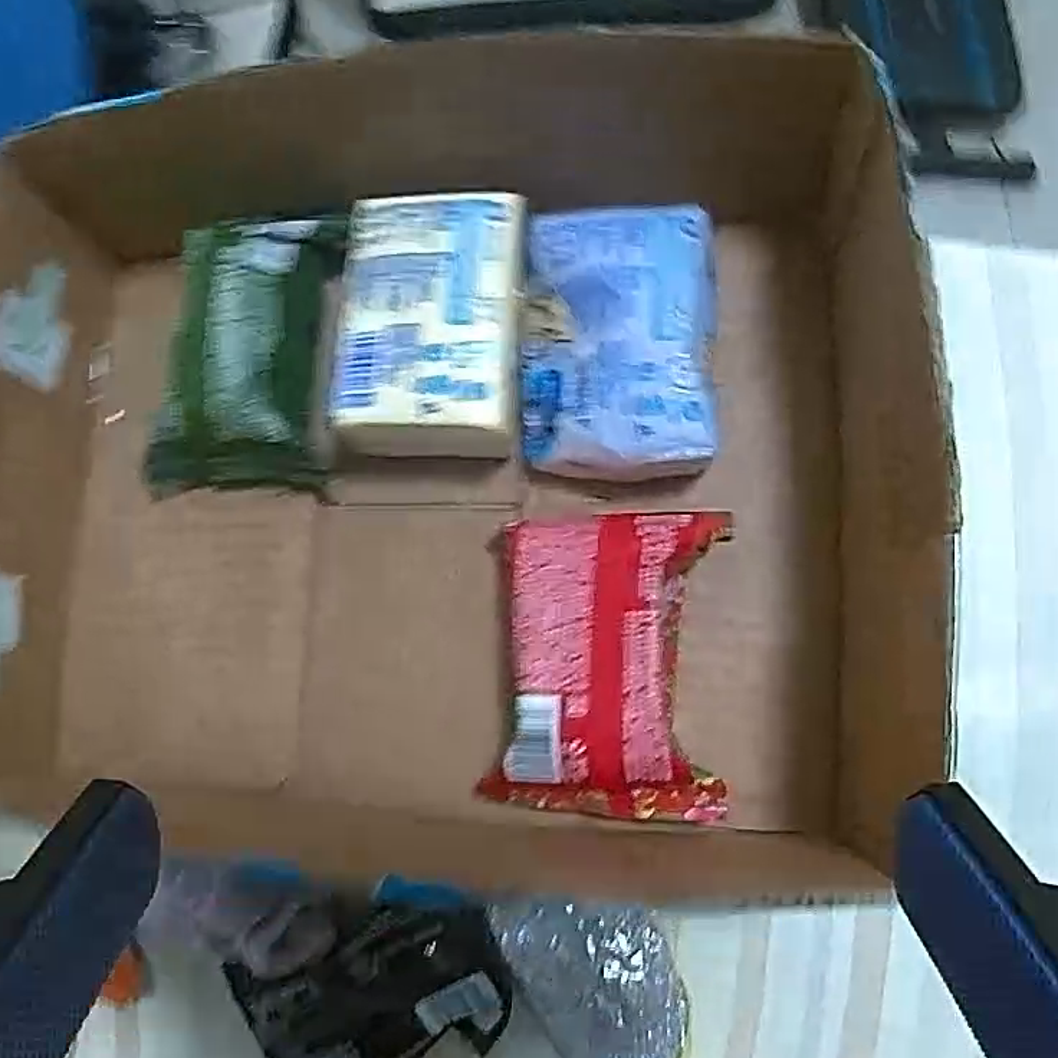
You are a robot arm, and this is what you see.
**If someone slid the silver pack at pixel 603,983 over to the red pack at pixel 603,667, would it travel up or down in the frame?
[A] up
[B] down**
A

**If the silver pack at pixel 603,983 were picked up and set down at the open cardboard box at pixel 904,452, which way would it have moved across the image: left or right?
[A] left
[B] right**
B

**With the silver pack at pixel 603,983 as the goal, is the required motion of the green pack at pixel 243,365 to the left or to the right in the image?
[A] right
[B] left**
A

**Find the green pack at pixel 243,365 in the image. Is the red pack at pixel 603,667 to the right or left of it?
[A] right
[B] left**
A

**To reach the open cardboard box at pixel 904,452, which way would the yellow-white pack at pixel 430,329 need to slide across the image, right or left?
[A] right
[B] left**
A

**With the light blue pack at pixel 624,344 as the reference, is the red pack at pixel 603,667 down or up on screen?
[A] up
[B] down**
B

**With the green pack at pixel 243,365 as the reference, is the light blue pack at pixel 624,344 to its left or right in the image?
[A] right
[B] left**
A

